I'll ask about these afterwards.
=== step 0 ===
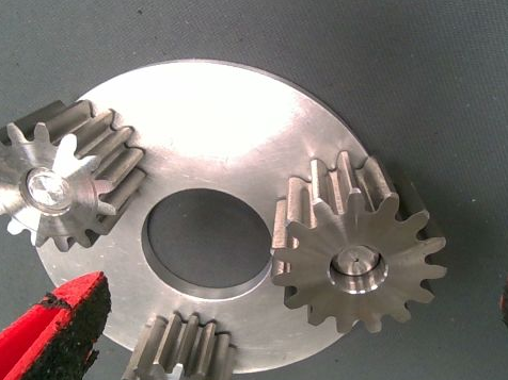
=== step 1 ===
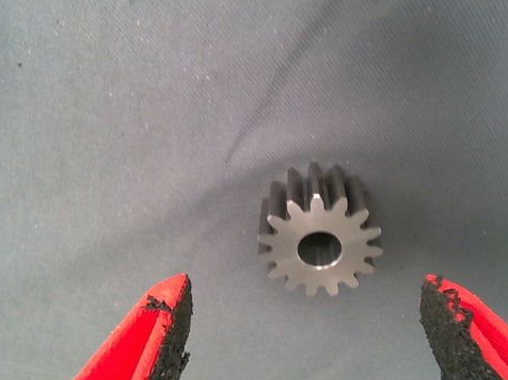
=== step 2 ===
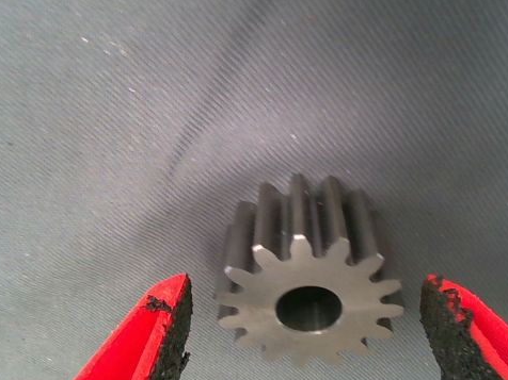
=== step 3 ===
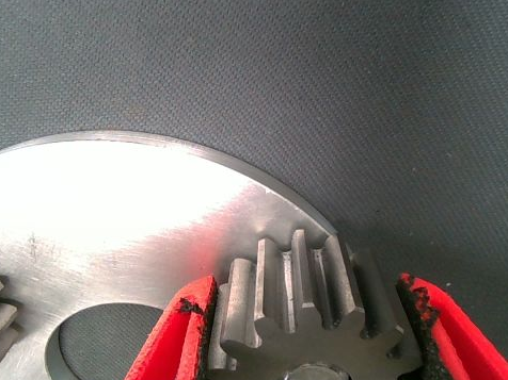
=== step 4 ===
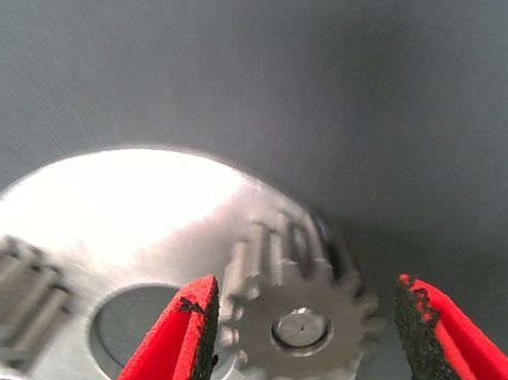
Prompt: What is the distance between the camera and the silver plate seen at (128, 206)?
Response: About 0.127 meters

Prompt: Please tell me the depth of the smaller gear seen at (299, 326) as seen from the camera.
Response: About 0.108 meters

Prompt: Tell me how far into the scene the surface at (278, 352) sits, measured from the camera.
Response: About 0.110 meters

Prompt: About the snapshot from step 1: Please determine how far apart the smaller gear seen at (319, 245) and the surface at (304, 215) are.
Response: About 0.019 meters

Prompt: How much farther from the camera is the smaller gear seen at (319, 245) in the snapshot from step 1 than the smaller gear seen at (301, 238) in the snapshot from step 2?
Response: 0.067 meters

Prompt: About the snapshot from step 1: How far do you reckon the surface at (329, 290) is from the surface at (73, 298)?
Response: About 0.121 meters

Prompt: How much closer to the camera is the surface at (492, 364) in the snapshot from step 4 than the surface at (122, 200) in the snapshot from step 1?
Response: 0.100 meters

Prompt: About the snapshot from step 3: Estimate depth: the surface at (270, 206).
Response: About 0.097 meters

